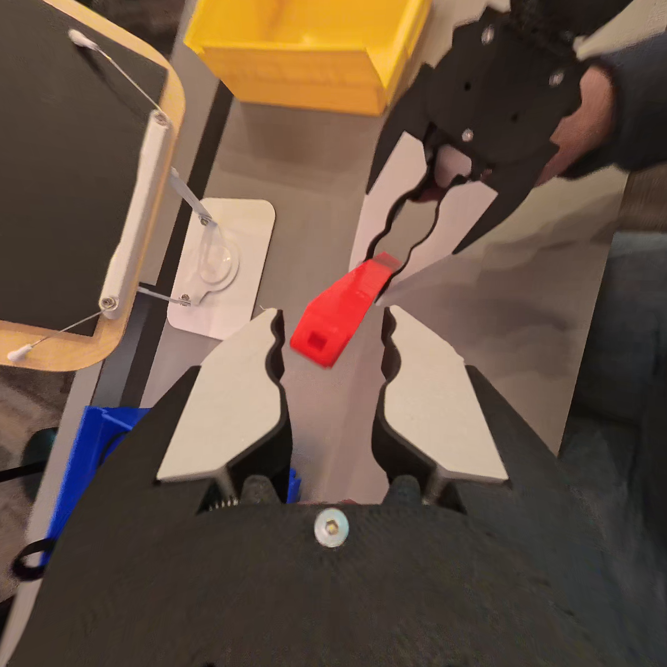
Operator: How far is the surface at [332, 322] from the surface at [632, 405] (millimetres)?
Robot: ~411 millimetres
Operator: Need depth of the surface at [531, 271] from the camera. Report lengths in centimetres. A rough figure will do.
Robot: ~31 centimetres
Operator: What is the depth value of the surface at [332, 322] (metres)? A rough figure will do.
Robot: ~0.10 metres
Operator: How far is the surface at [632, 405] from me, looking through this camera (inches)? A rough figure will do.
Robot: ~13 inches
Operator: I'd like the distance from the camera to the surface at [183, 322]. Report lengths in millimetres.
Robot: ~465 millimetres
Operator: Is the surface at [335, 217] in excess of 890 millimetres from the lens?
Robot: no
